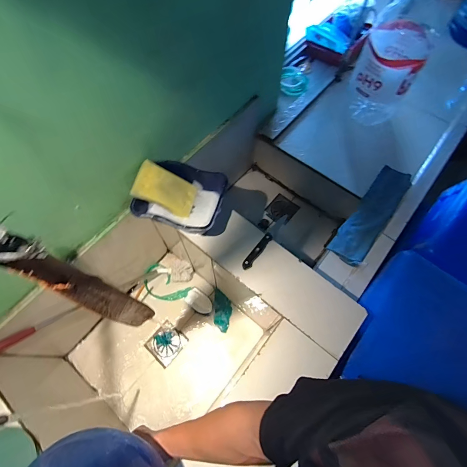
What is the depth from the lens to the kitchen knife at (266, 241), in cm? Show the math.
Opposite edges: (285, 215), (243, 269)
Physical size across the view ≈ 17.0 cm
Size in the image = sqrt((285 - 243)^2 + (269 - 215)^2) = 68 px
Focal length ≈ 280 px
Distance = focal length * physical size / size in the image = 280 * 17.0 / 68 = 70.0 cm
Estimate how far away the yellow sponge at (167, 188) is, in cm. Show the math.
Opposite edges: (136, 176), (194, 201)
Physical size across the view ≈ 15.6 cm
Size in the image = sqrt((194 - 136)^2 + (201 - 176)^2) = 63 px
Distance = focal length * physical size / size in the image = 280 * 15.6 / 63 = 69.3 cm
